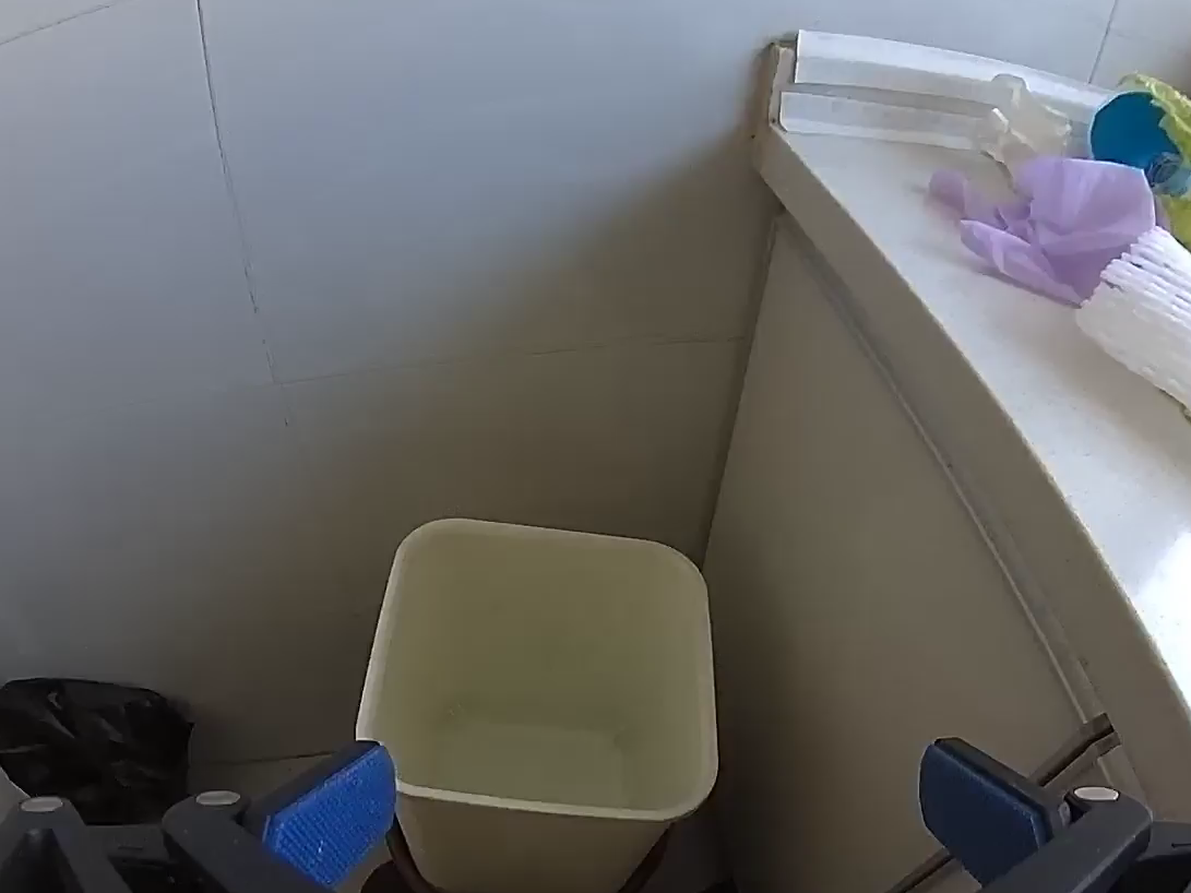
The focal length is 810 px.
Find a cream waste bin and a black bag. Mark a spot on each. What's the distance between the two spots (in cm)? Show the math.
Cream waste bin: at (544, 690), depth ≈ 67.2 cm
Black bag: at (74, 739), depth ≈ 68.3 cm
Difference across the image ≈ 54.3 cm
Depth difference = 68.3 - 67.2 = 1.1 cm
Total distance = √(difference across the image² + depth difference²) = √(54.3² + 1.1²) = 54.3 cm
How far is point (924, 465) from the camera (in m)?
0.373
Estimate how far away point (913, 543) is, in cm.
39.6
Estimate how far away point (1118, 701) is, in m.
0.228
